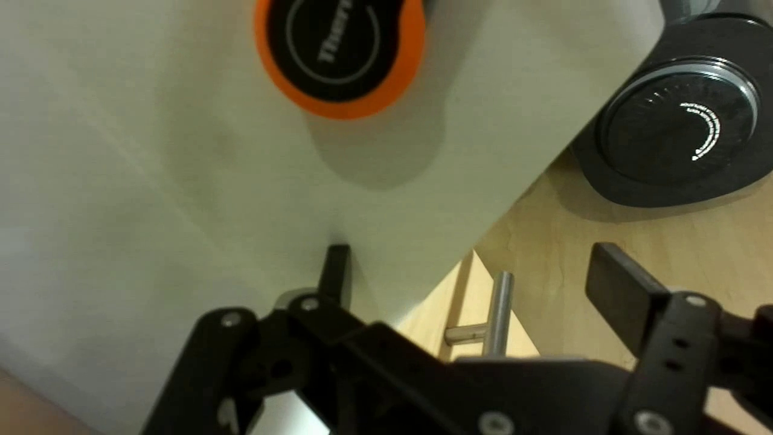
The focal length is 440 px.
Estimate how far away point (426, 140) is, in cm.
13.6
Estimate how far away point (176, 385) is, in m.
0.086
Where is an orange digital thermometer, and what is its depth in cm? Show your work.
Location: (339, 46)
Edge pixels: (261, 59), (420, 59)
Size in pixels = 420 - 261 = 159 px
True size ≈ 3.9 cm
Depth = focal length * true size / size in pixels = 440 * 3.9 / 159 = 10.8 cm
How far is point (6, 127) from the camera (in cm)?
12.7
